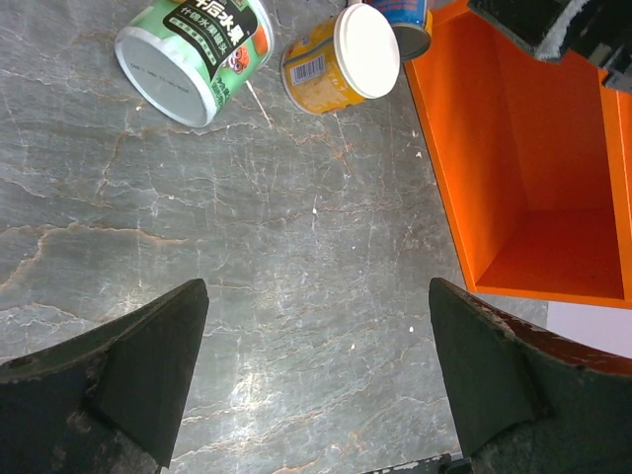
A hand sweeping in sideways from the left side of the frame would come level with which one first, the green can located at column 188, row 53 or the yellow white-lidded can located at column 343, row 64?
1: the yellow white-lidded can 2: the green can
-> 2
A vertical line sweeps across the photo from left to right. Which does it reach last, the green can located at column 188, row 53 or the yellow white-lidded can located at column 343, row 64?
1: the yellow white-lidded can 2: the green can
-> 1
